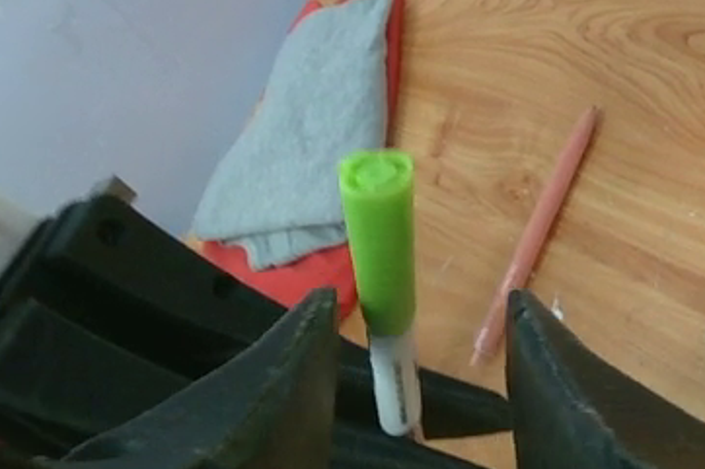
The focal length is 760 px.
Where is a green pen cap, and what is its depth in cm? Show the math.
Pixel: (376, 180)
Endpoints: (350, 243), (414, 242)
Size in the image = √((414 - 350)² + (243 - 242)²) = 64 px
Real size ≈ 1.1 cm
Depth = focal length · real size / size in the image = 760 · 1.1 / 64 = 13.1 cm
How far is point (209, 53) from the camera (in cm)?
76.6
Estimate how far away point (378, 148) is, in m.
0.517
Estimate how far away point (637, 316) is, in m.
0.327
